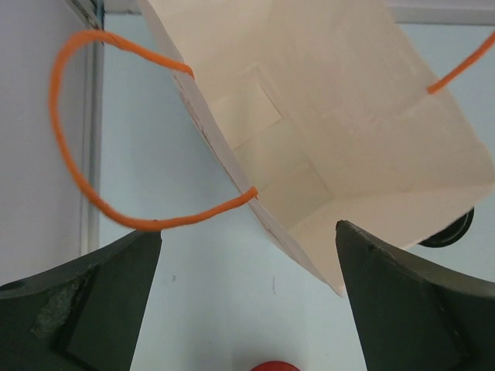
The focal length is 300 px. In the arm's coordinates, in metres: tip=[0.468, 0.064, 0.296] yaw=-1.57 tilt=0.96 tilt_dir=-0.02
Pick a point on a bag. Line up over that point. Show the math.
Bag: pixel (313, 104)
Going straight down, the gripper lands at: (242, 216)
Offset right in the image ≈ 0.078 m
Offset up in the image ≈ 0.122 m
Image right, in the arm's axes = (cos(yaw), sin(yaw)) = (cos(-1.57), sin(-1.57)) = (0.001, -1.000)
Image up, in the arm's axes = (-sin(yaw), cos(yaw)) = (1.000, 0.001)
Move = offset right × image right + offset up × image up = 0.078 × (0.001, -1.000) + 0.122 × (1.000, 0.001) = (0.122, -0.078) m
New position = tip + move = (0.468, 0.064) + (0.122, -0.078) = (0.590, -0.014) m
Length of the move = √(0.122² + (-0.078)²) = 0.145 m
Already lined up (within 0.02 m)? 0.145 ≥ 0.02, so no
